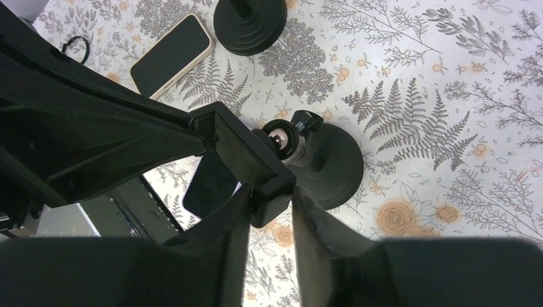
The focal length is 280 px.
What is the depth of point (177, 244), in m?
0.07
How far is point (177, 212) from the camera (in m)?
0.42
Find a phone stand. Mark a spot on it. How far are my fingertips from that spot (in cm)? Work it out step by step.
Where the fingertips would meet: pixel (272, 190), depth ≈ 14.9 cm
Phone stand: pixel (250, 20), depth ≈ 39.3 cm
Forward = object depth − fingertip depth = 39.3 − 14.9 = 24.4 cm
Right of the fingertips ≈ -3.4 cm
Down from the fingertips ≈ -21.3 cm
Total distance = √(forward² + right² + down²) = √(24.4² + (-3.4)² + (-21.3)²) = 32.6 cm
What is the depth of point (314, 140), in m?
0.35
